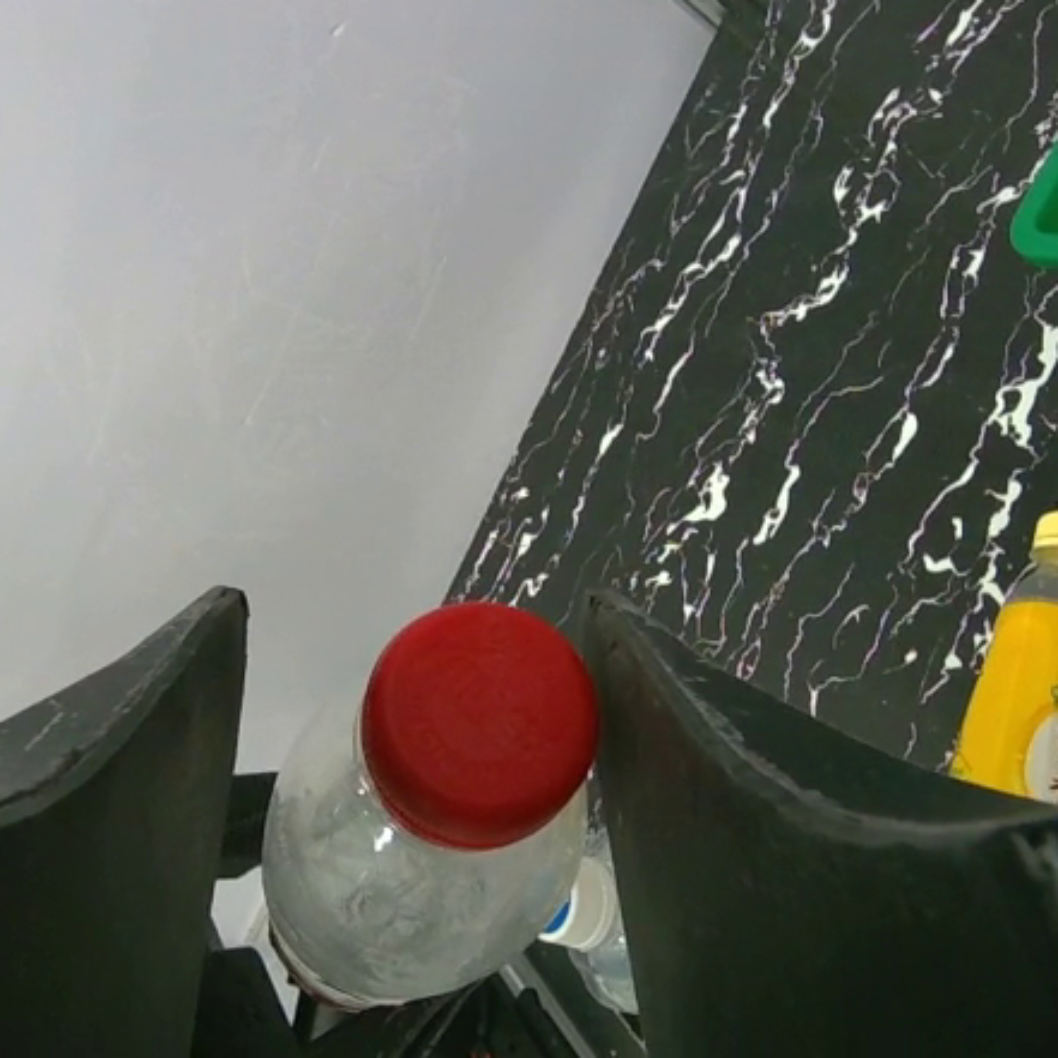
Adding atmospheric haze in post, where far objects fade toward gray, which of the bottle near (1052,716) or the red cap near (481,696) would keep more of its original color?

The red cap

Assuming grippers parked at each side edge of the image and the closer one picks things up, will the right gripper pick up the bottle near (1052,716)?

Yes

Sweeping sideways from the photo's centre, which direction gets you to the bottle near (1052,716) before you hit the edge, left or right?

Right

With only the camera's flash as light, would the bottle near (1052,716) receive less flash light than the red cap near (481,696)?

Yes

